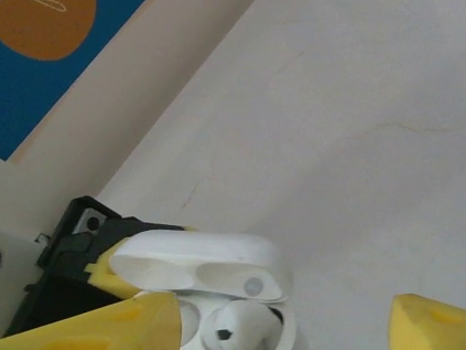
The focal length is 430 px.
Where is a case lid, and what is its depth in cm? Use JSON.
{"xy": [245, 267], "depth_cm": 11.8}
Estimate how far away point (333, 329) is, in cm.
40.3
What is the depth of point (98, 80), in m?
0.72
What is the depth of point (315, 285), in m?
0.44
